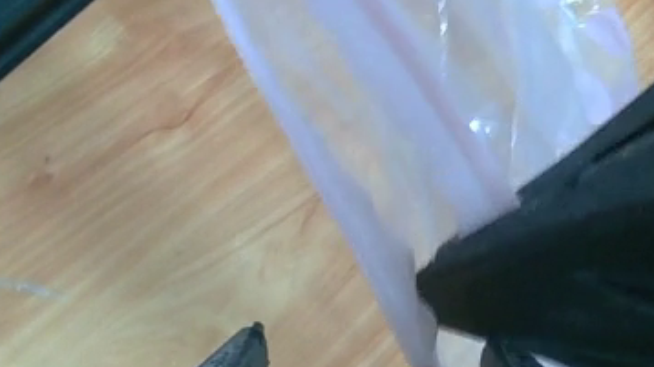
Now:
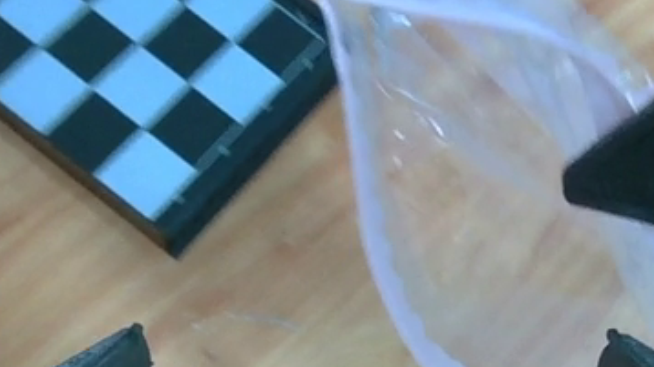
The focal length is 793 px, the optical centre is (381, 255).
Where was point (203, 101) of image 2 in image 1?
out of view
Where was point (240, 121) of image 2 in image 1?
out of view
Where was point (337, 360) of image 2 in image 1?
[114, 344]
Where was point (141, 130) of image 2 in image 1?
out of view
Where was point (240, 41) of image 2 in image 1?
out of view
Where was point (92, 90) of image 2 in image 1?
out of view
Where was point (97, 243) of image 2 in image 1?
out of view
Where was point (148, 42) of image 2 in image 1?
out of view
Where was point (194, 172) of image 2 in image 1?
out of view
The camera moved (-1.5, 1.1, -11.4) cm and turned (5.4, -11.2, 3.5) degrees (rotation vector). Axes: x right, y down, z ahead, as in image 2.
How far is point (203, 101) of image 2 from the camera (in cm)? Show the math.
Same point in image 1: out of view, so can't triangulate
Depth by eye ≈ 42.1 cm
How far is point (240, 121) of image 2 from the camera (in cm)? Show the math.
Same point in image 1: out of view, so can't triangulate
Depth by eye ≈ 42.1 cm
